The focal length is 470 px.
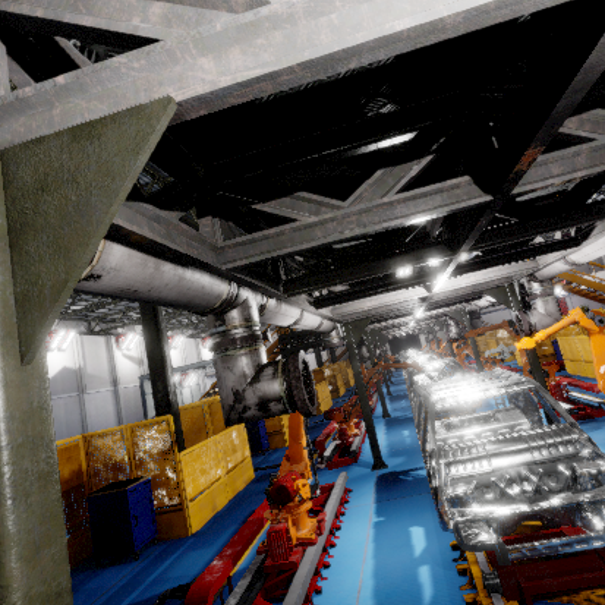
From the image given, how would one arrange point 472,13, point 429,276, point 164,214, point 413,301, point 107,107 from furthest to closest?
point 413,301, point 429,276, point 164,214, point 107,107, point 472,13

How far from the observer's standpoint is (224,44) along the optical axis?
129cm

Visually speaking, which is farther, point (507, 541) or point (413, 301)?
point (413, 301)

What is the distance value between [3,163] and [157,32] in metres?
0.58

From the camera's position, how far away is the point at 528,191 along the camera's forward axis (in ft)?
9.86

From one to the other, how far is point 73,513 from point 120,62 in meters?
9.89

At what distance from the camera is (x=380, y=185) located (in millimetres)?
3203

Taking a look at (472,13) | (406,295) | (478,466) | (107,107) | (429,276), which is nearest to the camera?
(472,13)

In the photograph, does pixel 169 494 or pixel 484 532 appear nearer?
pixel 484 532

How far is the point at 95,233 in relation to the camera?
1.24 meters

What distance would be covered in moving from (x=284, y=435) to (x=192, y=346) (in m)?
35.3

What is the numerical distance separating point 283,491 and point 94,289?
4574 mm

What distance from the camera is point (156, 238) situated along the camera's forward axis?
2.41 m

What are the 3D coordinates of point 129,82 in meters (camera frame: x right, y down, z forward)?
(-0.51, -0.66, 1.35)

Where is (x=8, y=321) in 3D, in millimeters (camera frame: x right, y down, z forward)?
(-765, 44, 1236)

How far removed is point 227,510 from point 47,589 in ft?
32.7

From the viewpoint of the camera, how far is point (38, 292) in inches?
49.6

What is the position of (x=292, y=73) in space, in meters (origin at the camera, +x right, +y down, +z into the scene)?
(-0.03, -0.64, 1.25)

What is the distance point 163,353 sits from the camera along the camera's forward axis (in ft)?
38.2

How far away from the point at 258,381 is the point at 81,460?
7.21 meters

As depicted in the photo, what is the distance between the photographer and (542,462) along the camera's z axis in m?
5.11

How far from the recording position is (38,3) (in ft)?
4.74

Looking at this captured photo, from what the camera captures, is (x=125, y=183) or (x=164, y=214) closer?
(x=125, y=183)
